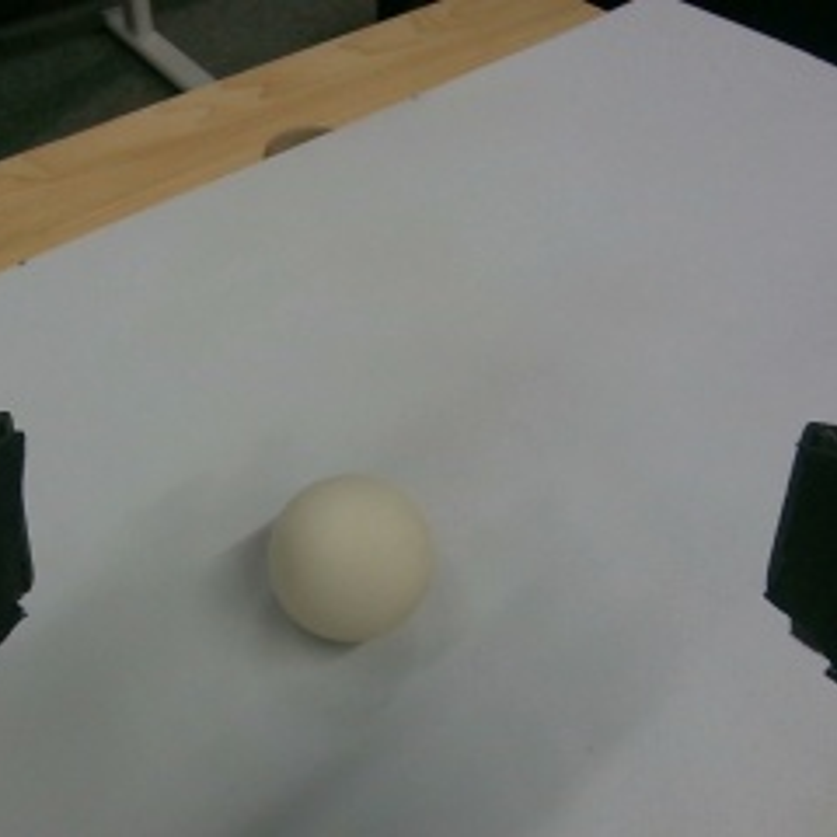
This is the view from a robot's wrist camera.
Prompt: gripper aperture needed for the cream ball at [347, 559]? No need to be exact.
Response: 4 cm

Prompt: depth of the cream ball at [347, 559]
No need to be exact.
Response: 17 cm

